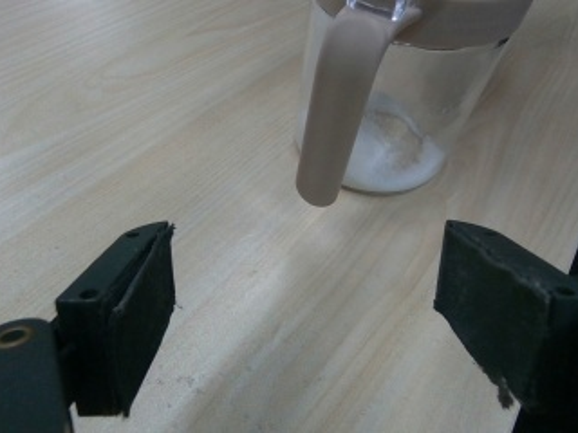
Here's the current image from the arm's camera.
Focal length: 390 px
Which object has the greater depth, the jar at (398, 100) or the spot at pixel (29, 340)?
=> the jar at (398, 100)
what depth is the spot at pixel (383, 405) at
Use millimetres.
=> 134 millimetres
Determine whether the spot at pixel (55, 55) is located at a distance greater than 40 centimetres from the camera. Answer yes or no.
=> no
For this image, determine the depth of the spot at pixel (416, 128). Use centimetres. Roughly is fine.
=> 16 centimetres
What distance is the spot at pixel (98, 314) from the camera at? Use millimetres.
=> 63 millimetres
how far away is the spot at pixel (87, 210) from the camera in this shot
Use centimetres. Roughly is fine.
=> 17 centimetres
